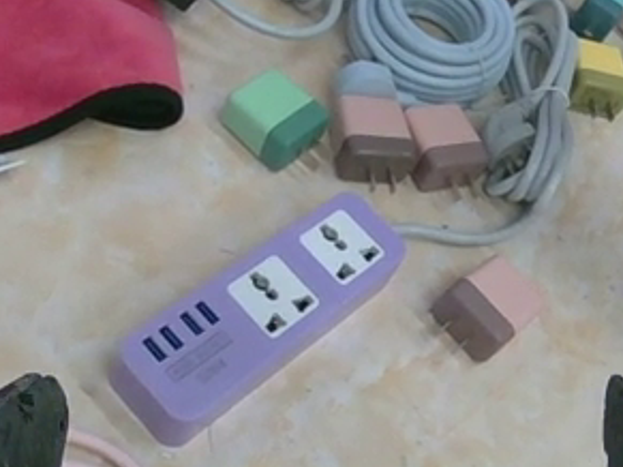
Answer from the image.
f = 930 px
Input: A bar sliding in from the right side of the image would reach which one last, the plug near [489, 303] or the purple power strip?
Output: The purple power strip
Input: A list of the two items meant to run from left to right was accidentally written right to left. Which item heads that mistaken list, the purple power strip or the plug?
Output: The plug
